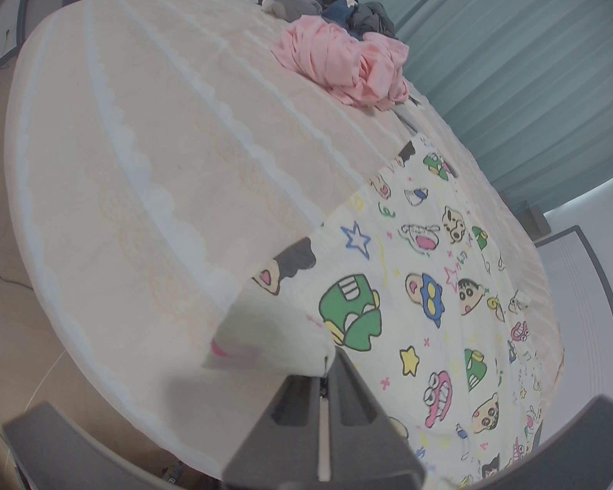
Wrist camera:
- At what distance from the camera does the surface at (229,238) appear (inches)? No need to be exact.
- 4 inches.
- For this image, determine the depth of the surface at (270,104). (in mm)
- 167 millimetres.
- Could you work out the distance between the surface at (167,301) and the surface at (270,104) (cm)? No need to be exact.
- 18 centimetres.
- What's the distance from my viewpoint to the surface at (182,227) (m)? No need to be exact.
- 0.10 metres.
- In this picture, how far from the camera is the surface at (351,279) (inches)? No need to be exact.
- 5 inches.
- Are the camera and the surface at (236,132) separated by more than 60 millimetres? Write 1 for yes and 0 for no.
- 1
